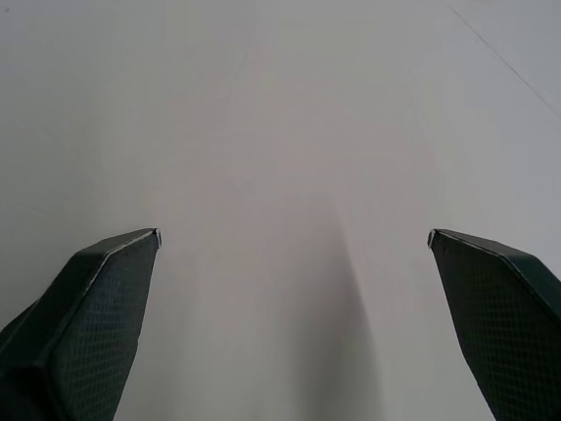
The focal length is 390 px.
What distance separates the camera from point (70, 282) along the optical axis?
0.208 feet

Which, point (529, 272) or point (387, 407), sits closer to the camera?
point (529, 272)

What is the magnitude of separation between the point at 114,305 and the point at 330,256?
0.070m

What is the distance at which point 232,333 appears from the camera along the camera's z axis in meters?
0.100

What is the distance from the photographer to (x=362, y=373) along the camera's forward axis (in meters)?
0.106

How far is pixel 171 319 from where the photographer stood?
9.5cm

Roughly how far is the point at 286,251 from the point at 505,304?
0.207ft

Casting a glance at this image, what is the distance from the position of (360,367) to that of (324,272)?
29 millimetres

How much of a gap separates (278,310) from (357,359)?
26mm

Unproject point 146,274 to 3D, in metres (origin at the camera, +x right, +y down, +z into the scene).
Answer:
(-0.031, 0.015, 0.087)

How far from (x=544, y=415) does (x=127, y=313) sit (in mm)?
75

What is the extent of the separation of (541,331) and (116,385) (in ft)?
0.247

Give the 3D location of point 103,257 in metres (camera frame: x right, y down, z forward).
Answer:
(-0.033, 0.009, 0.070)

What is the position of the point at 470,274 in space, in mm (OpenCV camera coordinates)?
(41, 14, 82)

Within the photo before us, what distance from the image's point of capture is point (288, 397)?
0.319ft

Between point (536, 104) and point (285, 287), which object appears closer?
point (285, 287)

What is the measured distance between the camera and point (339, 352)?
0.352 feet

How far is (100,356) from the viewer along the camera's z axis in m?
0.066

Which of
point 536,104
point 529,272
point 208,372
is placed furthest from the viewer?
point 536,104

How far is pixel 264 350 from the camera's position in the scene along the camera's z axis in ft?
0.331

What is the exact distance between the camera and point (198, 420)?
8.6 centimetres

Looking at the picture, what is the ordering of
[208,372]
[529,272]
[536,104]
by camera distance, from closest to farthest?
[529,272], [208,372], [536,104]
